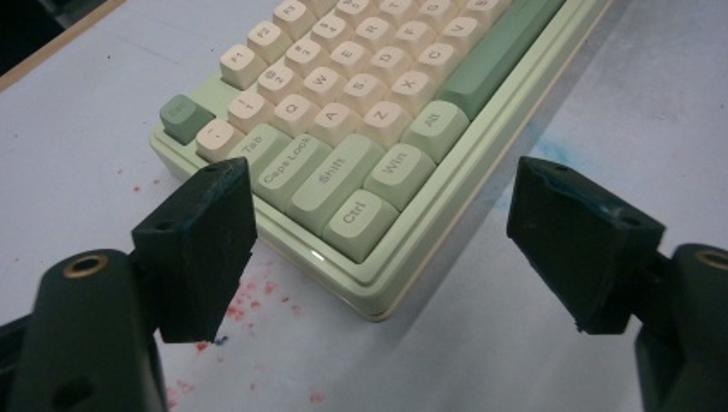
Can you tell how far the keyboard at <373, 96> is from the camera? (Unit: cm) Its depth is about 15.3 centimeters.
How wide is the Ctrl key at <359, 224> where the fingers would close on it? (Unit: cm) My estimate is 1.7 centimeters.
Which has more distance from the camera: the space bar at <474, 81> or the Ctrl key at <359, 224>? That would be the space bar.
